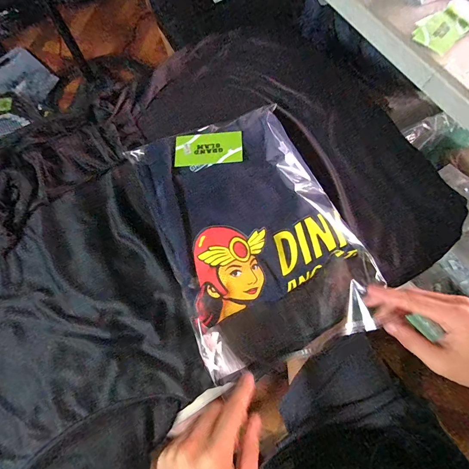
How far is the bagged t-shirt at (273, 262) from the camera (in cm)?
37.3
